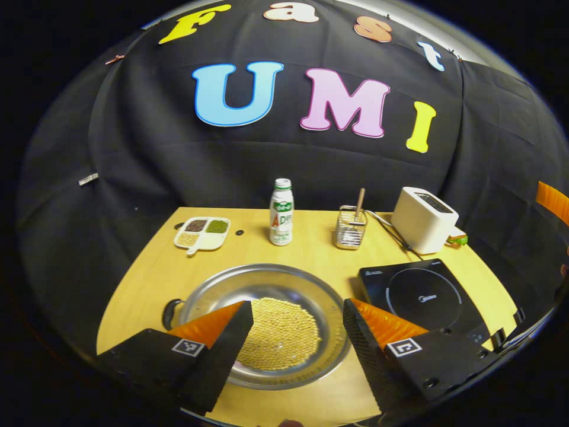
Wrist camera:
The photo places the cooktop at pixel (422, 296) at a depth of 26.9 cm.
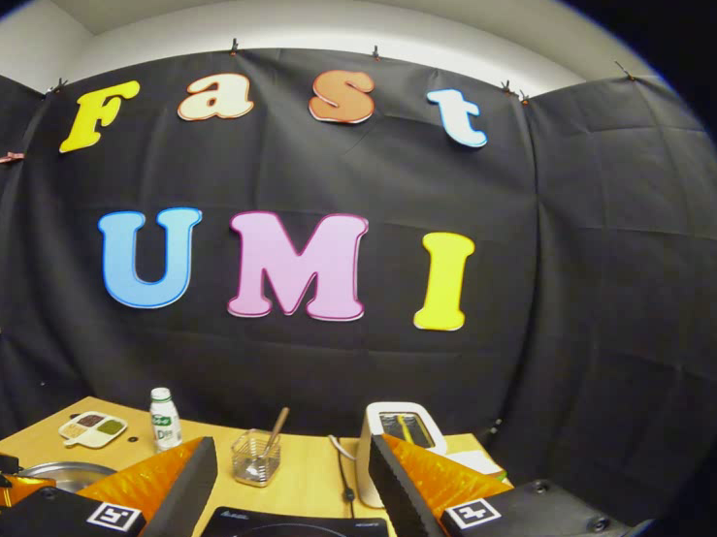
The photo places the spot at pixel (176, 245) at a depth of 76.5 cm.
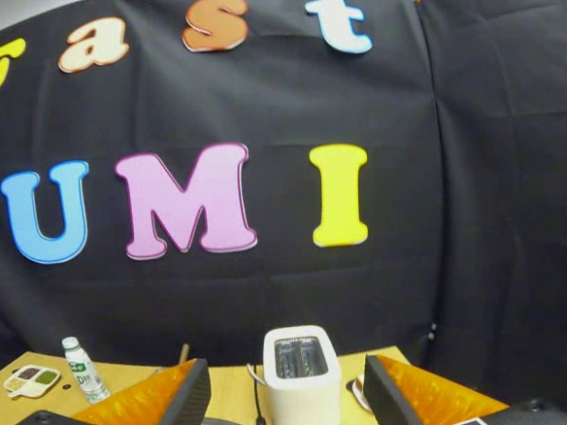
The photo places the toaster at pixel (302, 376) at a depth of 42.2 cm.
